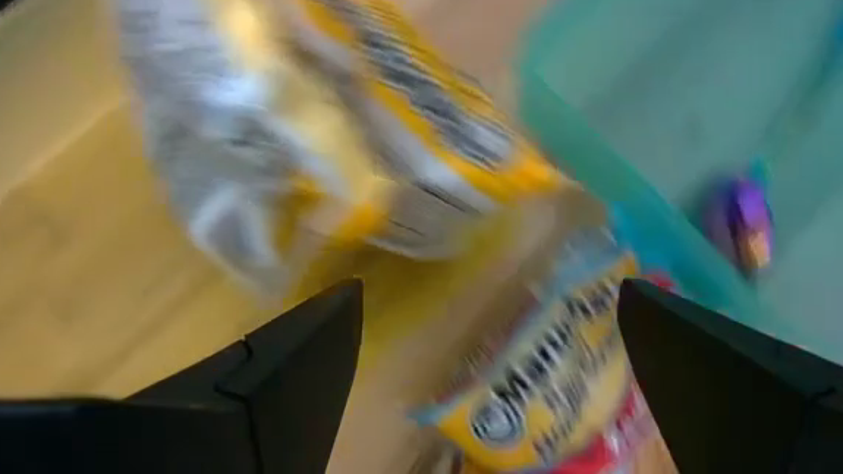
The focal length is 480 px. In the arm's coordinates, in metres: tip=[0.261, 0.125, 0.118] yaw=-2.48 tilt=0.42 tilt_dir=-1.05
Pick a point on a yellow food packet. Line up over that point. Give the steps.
Yellow food packet: pixel (315, 137)
Going straight down, the gripper lands at: (456, 269)
Error right in the image ≈ -0.045 m
Error up in the image ≈ 0.041 m
Image right, in the arm's axes = (cos(yaw), sin(yaw)) = (cos(-2.48), sin(-2.48)) = (-0.789, -0.614)
Image up, in the arm's axes = (-sin(yaw), cos(yaw)) = (0.614, -0.789)
Move = error right · image right + error up · image up = -0.045 · (-0.789, -0.614) + 0.041 · (0.614, -0.789) = (0.061, -0.005) m
Target = tip + move = (0.261, 0.125) + (0.061, -0.005) = (0.322, 0.120) m
Distance to move = √(0.061² + (-0.005)²) = 0.061 m
Lined up before moving (within 0.02 m)? 0.061 ≥ 0.02, so no
